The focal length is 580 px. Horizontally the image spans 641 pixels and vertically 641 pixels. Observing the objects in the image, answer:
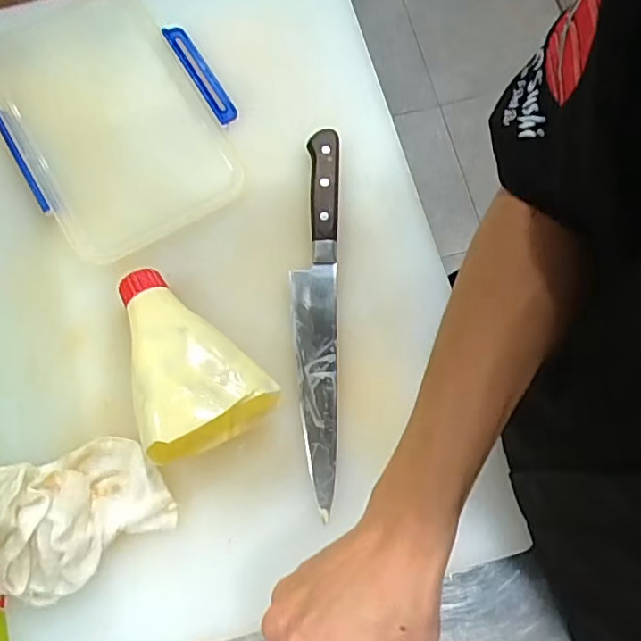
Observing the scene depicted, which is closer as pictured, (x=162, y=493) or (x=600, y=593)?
(x=600, y=593)

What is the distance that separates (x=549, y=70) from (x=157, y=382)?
30.2 cm

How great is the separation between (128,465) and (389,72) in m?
1.253

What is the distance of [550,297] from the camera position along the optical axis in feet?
0.972

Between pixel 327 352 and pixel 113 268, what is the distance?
0.624 feet

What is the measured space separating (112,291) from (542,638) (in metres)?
0.433

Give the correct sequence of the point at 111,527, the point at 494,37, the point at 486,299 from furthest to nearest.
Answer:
1. the point at 494,37
2. the point at 111,527
3. the point at 486,299

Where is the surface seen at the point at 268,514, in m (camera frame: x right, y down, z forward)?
(-0.040, 0.150, 0.448)

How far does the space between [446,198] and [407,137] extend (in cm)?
18.7

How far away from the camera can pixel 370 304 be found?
473 mm

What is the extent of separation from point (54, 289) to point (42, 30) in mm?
237

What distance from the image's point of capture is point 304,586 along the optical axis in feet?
0.979

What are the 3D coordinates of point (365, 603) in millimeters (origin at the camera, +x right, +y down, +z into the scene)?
(22, 135, 277)

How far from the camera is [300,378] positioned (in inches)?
18.33

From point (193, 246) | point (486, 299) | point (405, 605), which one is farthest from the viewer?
point (193, 246)

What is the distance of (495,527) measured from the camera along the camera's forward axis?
42.7cm

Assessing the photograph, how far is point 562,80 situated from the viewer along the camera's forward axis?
26.4cm

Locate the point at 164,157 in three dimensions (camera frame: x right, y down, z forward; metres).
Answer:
(-0.136, -0.142, 0.507)

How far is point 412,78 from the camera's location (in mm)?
1433

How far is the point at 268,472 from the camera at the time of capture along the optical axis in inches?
17.92

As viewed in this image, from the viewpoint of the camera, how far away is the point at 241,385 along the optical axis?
40.4 centimetres

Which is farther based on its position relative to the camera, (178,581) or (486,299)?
(178,581)

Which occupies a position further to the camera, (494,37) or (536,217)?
(494,37)
